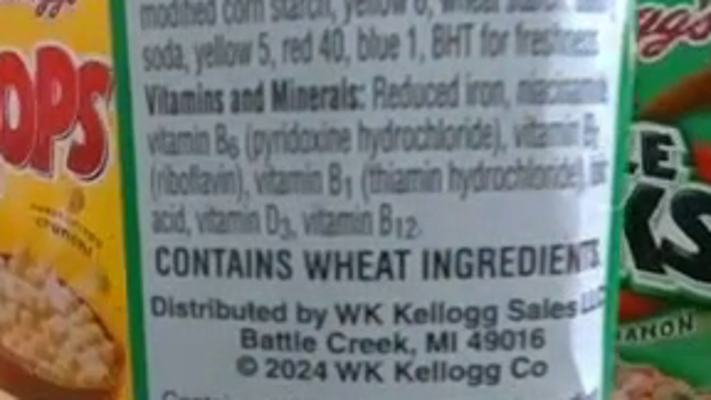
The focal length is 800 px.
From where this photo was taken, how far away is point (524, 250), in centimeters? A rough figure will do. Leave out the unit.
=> 6
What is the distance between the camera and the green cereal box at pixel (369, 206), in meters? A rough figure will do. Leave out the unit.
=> 0.06
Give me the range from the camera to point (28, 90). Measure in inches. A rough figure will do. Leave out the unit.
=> 7
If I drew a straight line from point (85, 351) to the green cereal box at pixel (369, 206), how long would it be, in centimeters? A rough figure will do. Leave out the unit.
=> 14
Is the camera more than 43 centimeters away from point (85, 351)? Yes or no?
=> no
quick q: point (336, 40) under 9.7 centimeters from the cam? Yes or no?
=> yes
